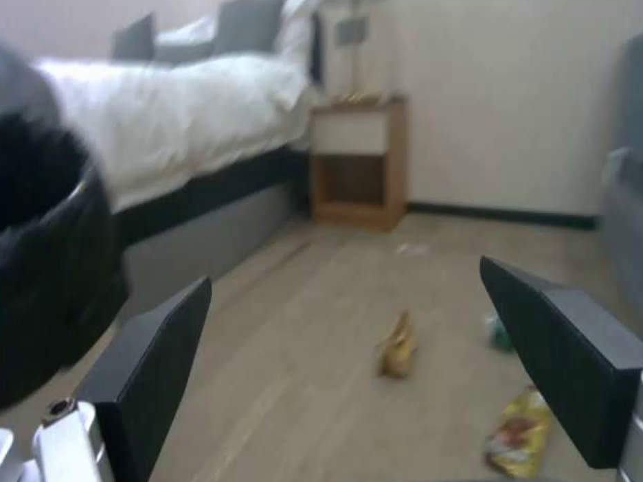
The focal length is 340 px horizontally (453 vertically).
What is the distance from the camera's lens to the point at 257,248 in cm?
147.1

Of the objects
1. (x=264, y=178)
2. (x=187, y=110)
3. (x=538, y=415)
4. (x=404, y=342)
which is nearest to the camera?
(x=538, y=415)

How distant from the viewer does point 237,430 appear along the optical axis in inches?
25.86

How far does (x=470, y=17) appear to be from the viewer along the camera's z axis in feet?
4.938

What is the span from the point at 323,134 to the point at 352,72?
404 millimetres

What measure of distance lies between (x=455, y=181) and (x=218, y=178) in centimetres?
113.9

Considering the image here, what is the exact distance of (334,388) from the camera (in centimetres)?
74.2

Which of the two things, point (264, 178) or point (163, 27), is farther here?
point (163, 27)

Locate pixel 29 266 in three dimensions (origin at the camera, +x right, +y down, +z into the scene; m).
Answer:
(-0.299, 0.019, 0.341)

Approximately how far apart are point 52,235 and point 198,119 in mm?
767

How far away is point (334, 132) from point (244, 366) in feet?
3.262

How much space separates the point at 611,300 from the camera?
3.239 ft

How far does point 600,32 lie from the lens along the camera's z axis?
51.64 inches

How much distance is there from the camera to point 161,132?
3.107 ft

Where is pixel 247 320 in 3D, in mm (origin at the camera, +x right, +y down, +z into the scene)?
(-217, 176, 993)

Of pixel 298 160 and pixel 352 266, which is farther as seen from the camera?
pixel 298 160

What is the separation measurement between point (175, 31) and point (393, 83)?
1.387 m

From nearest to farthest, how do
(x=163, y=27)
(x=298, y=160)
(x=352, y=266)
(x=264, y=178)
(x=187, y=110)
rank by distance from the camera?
(x=187, y=110)
(x=352, y=266)
(x=264, y=178)
(x=298, y=160)
(x=163, y=27)

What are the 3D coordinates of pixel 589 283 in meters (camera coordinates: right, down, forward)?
(0.851, 0.102, 1.070)

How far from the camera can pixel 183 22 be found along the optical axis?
2.269 meters

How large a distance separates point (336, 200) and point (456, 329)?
98.5 cm

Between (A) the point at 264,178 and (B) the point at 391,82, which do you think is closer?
(A) the point at 264,178

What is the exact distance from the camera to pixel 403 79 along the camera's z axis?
1.698m
